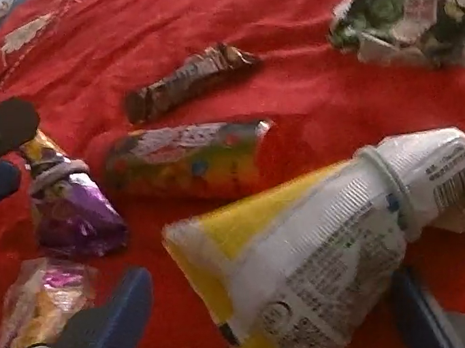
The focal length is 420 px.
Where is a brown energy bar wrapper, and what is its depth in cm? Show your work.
Position in the image: (216, 65)
Endpoints: (126, 110), (244, 52)
Span in the image = sqrt((244 - 126)^2 + (110 - 52)^2) = 131 px
Physical span ≈ 7.5 cm
Distance = focal length * physical span / span in the image = 420 * 7.5 / 131 = 24.0 cm
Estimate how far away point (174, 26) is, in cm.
28.5
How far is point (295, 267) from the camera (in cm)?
10.5
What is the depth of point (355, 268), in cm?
10.4
